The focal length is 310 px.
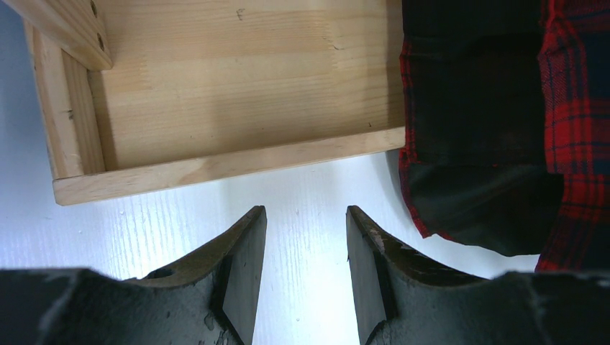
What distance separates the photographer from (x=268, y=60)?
27.0cm

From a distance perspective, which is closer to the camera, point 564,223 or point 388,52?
point 564,223

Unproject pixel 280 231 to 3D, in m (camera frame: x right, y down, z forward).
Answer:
(-0.026, 0.051, 0.273)

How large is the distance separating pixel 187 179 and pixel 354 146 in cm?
12.4

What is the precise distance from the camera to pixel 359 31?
11.68 inches

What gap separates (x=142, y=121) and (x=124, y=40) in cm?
6.3

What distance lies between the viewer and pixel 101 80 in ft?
0.758

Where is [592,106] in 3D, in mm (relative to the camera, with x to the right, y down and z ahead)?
(158, -37, 172)

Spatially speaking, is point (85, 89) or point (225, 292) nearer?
point (225, 292)

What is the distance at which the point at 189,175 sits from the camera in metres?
0.204

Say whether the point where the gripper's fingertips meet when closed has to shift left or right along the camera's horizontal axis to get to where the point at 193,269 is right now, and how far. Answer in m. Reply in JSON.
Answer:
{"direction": "left", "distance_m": 0.027}

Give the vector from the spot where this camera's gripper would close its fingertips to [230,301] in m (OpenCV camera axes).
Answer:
(-0.019, 0.014, -0.070)

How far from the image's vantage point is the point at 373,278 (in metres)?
0.084

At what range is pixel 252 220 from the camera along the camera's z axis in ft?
0.391

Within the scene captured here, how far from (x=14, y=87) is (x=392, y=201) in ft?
1.038

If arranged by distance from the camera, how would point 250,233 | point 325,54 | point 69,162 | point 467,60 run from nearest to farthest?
1. point 250,233
2. point 69,162
3. point 467,60
4. point 325,54

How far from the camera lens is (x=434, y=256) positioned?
32.1cm

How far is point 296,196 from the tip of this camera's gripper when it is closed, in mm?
130

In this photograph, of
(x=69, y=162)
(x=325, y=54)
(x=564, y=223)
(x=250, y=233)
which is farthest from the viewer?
(x=325, y=54)

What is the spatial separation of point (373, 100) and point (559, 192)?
165mm

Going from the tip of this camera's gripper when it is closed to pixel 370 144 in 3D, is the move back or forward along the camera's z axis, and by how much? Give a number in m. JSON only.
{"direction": "forward", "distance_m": 0.096}

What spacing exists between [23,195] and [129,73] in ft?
0.372

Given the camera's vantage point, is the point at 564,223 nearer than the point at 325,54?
Yes

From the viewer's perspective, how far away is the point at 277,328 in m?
0.269

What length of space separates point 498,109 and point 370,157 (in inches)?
4.49

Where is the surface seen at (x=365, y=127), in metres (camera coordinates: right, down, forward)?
(0.052, -0.044, 0.295)

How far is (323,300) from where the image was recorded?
0.926 ft
